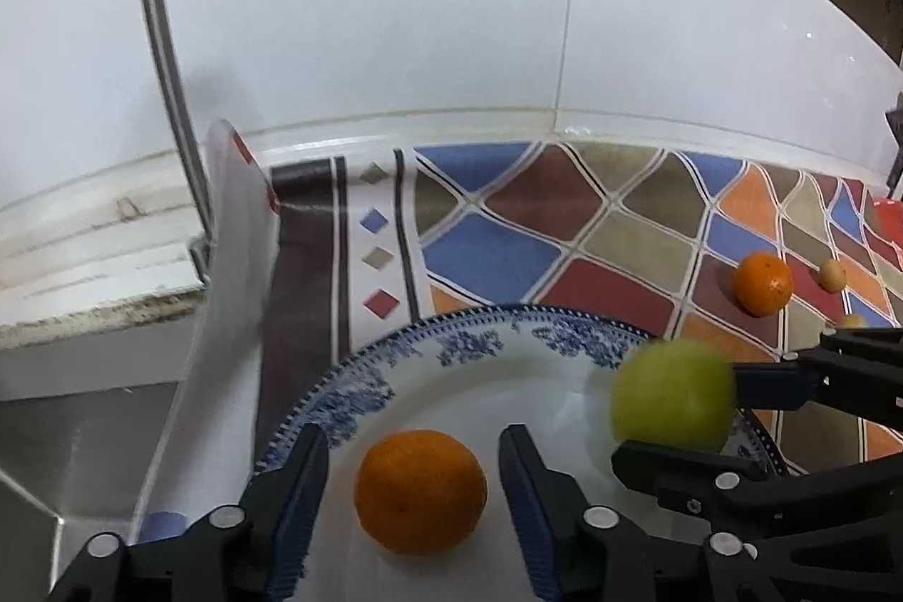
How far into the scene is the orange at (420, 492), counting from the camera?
4 in
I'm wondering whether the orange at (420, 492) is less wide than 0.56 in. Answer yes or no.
no
